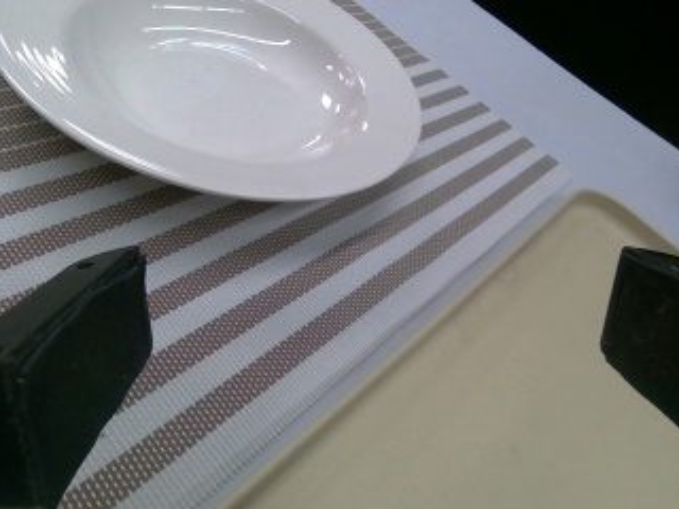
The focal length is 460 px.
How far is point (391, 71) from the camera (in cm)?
28.0
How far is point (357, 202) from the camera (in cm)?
24.8
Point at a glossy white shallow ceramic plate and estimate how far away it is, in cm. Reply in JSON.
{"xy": [196, 90], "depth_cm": 25.1}
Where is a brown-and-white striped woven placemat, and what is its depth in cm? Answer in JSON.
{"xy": [302, 308], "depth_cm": 19.4}
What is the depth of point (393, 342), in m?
0.198
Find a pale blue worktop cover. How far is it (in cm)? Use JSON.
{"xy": [610, 136], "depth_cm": 41.9}
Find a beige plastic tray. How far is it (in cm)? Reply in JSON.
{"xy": [514, 414], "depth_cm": 19.3}
